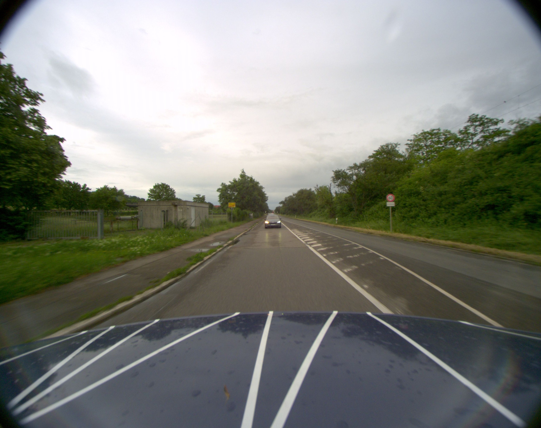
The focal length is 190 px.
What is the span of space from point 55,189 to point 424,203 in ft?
90.5

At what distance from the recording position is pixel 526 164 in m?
10.9

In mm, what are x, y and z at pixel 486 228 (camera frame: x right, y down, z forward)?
(10177, 568, 9010)

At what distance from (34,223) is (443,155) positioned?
33.9 m

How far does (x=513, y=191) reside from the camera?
9937mm

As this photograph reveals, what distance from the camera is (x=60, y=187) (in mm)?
12880

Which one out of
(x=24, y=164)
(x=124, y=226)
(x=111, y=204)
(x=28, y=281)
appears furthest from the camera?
(x=111, y=204)

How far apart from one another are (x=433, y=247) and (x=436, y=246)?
0.46 meters

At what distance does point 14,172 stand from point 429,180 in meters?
29.1

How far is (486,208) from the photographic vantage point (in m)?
11.1

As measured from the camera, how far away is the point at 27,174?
10.9 metres

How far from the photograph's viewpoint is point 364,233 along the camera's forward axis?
14610 mm

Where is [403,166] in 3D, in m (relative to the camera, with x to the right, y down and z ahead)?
(18.68, -7.00, 26.89)

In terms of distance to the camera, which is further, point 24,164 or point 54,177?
point 54,177

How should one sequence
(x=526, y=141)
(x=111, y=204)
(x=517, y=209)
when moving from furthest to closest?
1. (x=111, y=204)
2. (x=526, y=141)
3. (x=517, y=209)

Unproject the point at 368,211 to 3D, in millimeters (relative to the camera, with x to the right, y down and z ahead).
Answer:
(12131, -564, 23804)

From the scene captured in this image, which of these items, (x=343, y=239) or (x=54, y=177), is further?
(x=54, y=177)

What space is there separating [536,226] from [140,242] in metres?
19.0

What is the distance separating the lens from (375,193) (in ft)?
83.9

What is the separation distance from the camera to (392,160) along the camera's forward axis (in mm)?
27688

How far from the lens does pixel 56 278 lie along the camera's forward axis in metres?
4.42

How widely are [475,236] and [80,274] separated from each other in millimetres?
15711

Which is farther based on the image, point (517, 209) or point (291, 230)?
point (291, 230)
